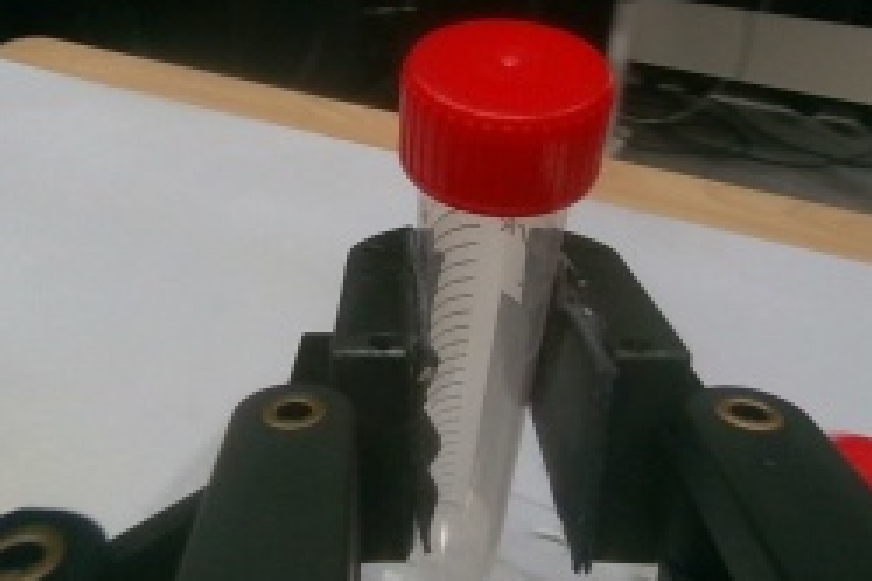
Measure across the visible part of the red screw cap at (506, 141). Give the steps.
Real span ≈ 1.7 cm
Opposite edges: (506, 19), (506, 215)
Apparent span = 215 - 19 = 196 px
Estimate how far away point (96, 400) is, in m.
0.309
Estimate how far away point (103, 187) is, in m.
0.454
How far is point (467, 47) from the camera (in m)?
0.066
